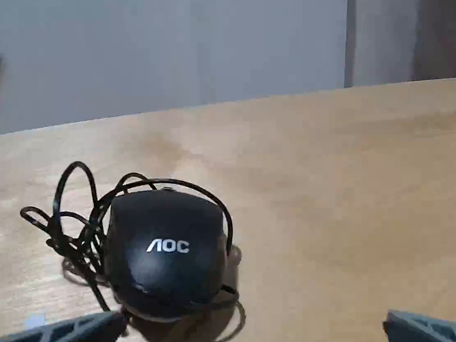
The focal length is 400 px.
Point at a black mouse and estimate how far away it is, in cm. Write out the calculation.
Pixel: (164, 242)
Edges: (104, 246), (225, 264)
Span in pixels = √((225 − 104)² + (264 − 246)²) = 122 px
Actual span ≈ 5.2 cm
Distance = focal length × actual span ÷ span in pixels = 400 × 5.2 ÷ 122 = 17.0 cm
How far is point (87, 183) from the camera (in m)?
0.316
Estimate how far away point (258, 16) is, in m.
1.257
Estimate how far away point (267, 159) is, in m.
0.342
